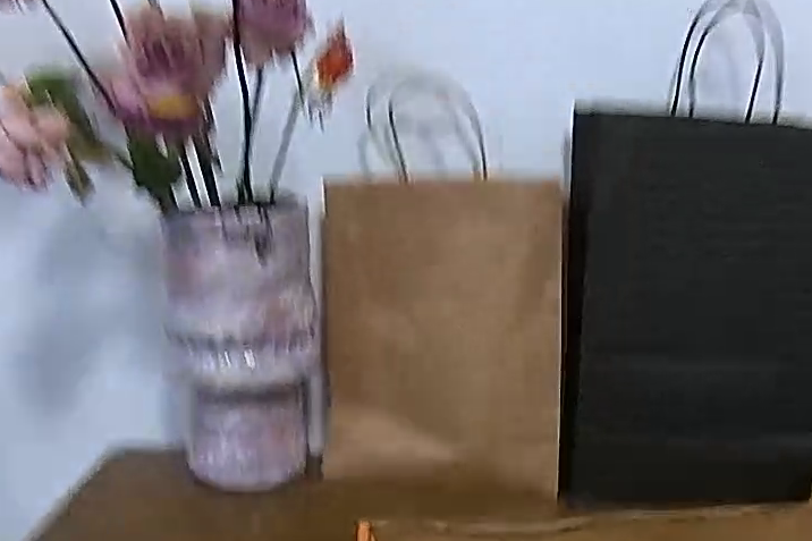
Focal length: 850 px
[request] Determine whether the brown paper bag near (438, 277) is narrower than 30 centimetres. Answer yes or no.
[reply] yes
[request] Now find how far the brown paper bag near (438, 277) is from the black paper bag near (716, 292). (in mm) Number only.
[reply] 232
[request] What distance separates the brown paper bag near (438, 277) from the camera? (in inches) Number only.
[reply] 28.0
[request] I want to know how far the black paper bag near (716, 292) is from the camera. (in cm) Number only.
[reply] 64.1
